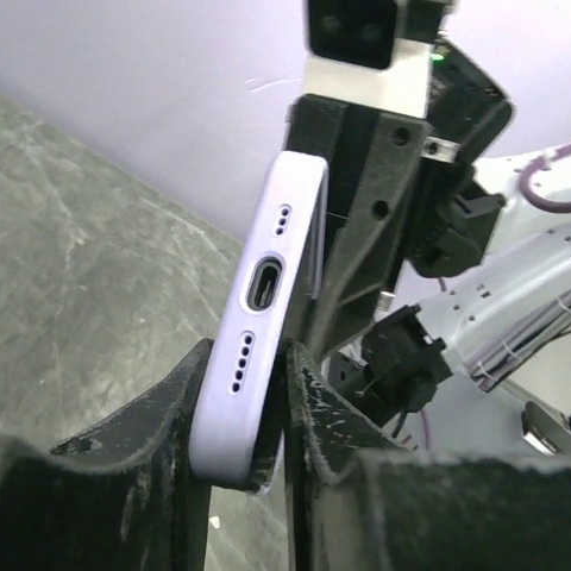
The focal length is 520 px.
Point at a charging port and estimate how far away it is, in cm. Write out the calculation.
Position in the image: (268, 268)
Edges: (256, 309), (271, 258)
Apparent span = √((271 − 256)² + (309 − 258)²) = 53 px
Actual span ≈ 1.2 cm
Depth = focal length × actual span / apparent span = 520 × 1.2 / 53 = 11.8 cm
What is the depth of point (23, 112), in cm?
70.9
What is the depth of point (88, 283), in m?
0.53
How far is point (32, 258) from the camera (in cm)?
51.8
